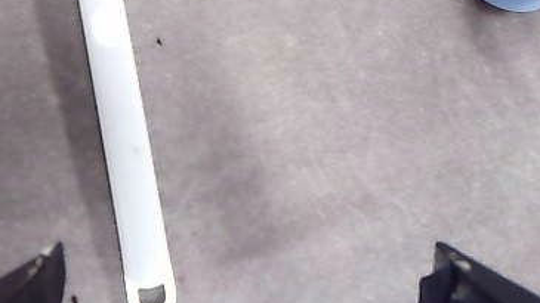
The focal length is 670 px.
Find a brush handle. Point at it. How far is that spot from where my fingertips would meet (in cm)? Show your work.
Where the fingertips would meet: pixel (247, 268), depth ≈ 13.3 cm
Brush handle: pixel (145, 260), depth ≈ 26.7 cm
Ahead = object depth − fingertip depth = 26.7 − 13.3 = 13.4 cm
Right of the fingertips ≈ -4.1 cm
Down from the fingertips ≈ 2.4 cm
Straight-line distance = √(ahead² + right² + down²) = √(13.4² + (-4.1)² + 2.4²) = 14.2 cm
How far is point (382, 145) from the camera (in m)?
0.327
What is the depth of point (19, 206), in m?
0.270
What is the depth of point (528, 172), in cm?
34.6
